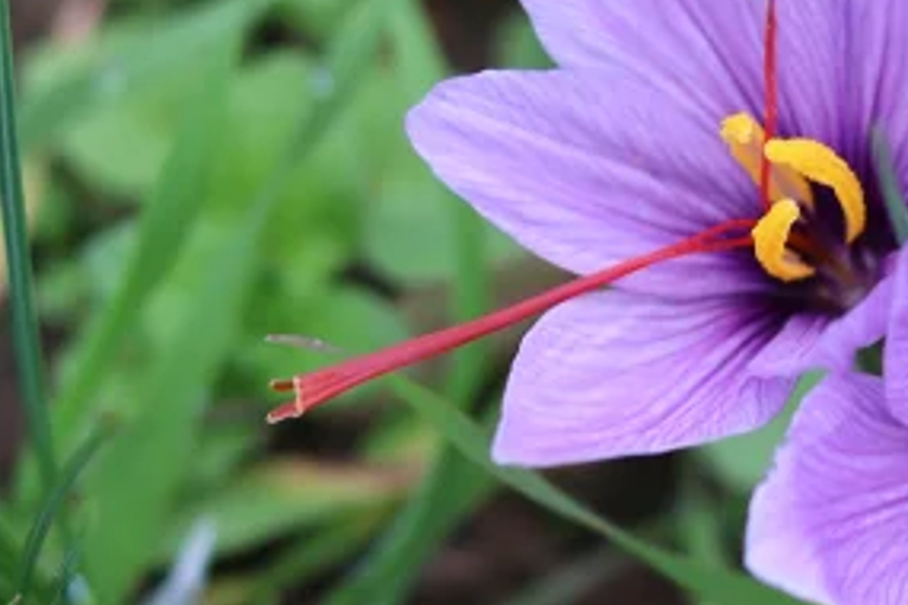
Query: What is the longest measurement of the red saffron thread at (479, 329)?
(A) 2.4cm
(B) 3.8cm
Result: (B) 3.8cm
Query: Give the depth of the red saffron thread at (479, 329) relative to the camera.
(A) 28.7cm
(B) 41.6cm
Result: (A) 28.7cm
